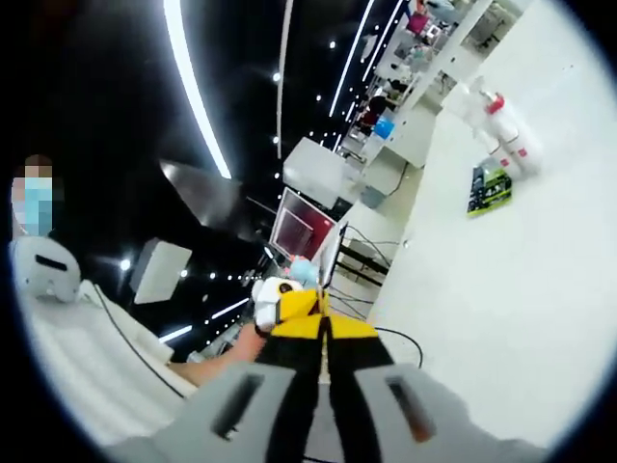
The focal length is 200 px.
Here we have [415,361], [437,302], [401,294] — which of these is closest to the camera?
[415,361]

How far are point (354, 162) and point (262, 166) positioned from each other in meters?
2.003

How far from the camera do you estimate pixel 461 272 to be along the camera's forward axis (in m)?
0.287

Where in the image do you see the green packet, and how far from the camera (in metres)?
(489, 188), 0.292 metres

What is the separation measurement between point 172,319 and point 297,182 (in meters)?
4.546

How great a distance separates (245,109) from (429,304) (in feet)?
10.952

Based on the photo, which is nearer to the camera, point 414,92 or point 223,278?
point 414,92

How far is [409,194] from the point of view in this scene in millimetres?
2972

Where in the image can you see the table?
(521, 318)

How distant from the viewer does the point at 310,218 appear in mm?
736

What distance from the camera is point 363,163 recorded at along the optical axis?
3.975m

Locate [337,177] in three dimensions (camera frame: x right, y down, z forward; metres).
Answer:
(0.360, -1.163, 4.726)

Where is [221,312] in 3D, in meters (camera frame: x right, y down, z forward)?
(-2.937, 2.499, 4.921)

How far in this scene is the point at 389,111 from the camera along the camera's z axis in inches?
135.44

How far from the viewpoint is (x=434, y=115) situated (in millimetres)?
2197

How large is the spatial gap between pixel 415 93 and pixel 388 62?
276.3 centimetres

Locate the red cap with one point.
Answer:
(496, 102)

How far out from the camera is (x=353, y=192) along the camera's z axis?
4678 mm

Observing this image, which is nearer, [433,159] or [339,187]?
[433,159]

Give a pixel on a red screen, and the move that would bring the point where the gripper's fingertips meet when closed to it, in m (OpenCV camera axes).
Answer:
(301,228), offset (-0.095, -0.046, 0.660)

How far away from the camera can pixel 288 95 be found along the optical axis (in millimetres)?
3340
